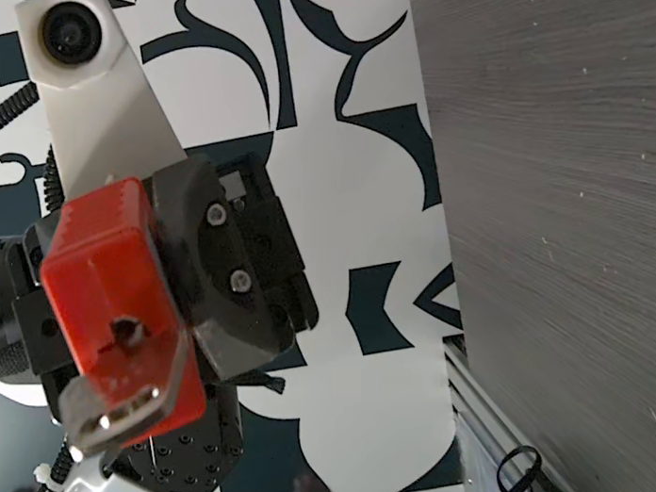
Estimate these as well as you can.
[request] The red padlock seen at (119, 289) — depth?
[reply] The camera is 11.3 cm from the red padlock seen at (119, 289).
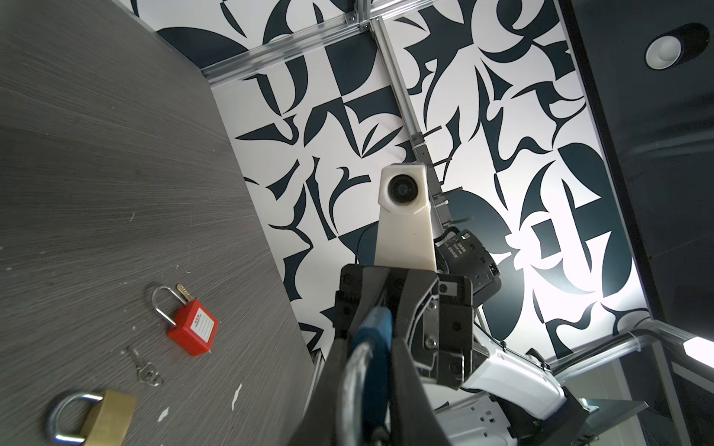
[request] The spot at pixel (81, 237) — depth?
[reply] The camera is 22.1 cm from the spot at pixel (81, 237).
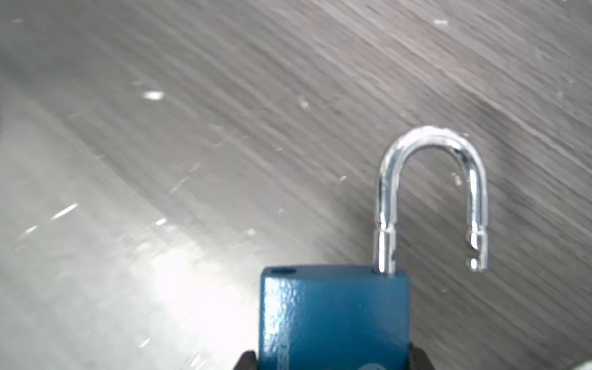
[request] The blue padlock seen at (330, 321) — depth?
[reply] The camera is 8.7 cm from the blue padlock seen at (330, 321).
